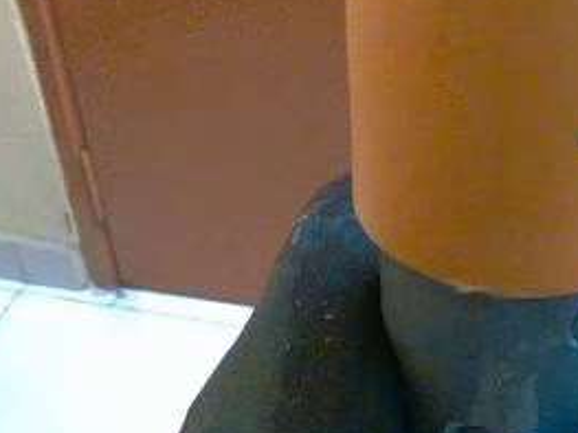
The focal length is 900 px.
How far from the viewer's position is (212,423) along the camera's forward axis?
0.214 ft

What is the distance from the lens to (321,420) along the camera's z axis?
0.06 meters

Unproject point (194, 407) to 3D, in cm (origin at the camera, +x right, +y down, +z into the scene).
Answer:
(-0.7, 1.4, 6.9)

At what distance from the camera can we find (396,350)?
0.229 feet

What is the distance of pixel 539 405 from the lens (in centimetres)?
6.6

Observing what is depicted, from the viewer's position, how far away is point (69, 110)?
1098 millimetres

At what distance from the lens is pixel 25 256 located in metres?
1.27

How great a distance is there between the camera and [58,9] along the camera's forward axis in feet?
3.32

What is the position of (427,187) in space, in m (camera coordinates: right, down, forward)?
(0.009, -0.002, 0.057)

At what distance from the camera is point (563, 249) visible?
0.06 metres

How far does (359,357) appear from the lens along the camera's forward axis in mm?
66
